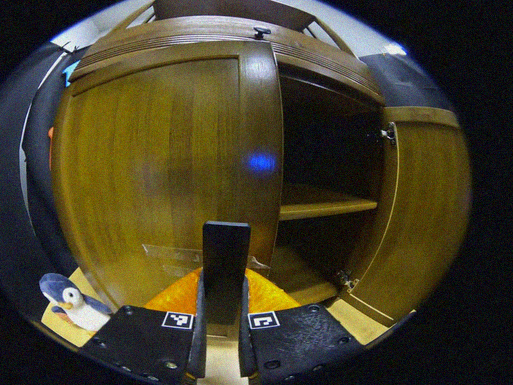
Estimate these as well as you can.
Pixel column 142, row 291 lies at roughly 0.152m from the camera.
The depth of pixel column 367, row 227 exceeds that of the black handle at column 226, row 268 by 0.198m.
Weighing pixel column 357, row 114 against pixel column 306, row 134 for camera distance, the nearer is pixel column 357, row 114.
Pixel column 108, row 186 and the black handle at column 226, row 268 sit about 0.139m from each other.
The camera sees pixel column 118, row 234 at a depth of 0.130m.
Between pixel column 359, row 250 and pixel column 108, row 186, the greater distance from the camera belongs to pixel column 359, row 250.
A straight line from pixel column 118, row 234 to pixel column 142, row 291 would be 0.104m long.
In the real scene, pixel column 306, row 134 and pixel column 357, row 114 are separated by 0.195m, point to point.
